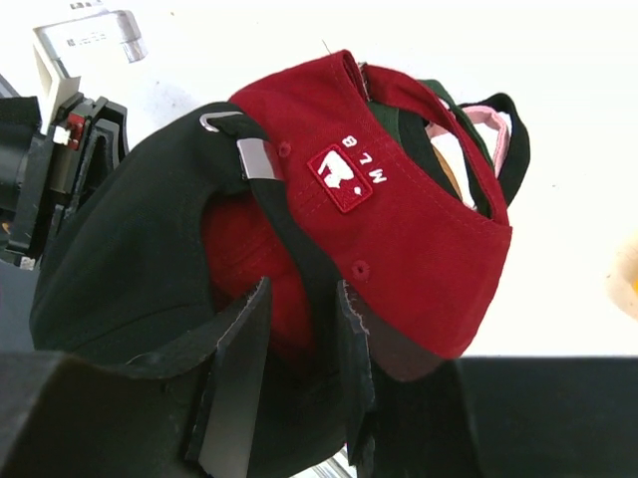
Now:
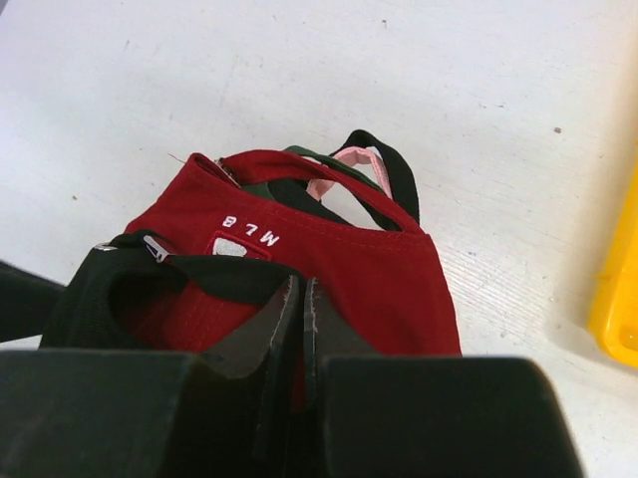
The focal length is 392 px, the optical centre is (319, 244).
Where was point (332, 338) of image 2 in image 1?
on the gripper
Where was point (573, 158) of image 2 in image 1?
out of view
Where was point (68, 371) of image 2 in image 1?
on the gripper
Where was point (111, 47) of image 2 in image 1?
out of view
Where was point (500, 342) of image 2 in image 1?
[549, 274]
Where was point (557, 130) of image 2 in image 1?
out of view
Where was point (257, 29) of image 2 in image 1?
out of view
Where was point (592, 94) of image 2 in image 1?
out of view
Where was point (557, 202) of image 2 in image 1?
out of view
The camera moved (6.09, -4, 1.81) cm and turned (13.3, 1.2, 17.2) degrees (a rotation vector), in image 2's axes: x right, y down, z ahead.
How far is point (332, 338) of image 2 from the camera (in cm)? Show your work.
In image 1: it moves with the camera, so can't triangulate
Depth by eye ≈ 8.9 cm
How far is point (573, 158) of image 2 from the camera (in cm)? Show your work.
In image 1: out of view, so can't triangulate
Depth by eye ≈ 35.3 cm
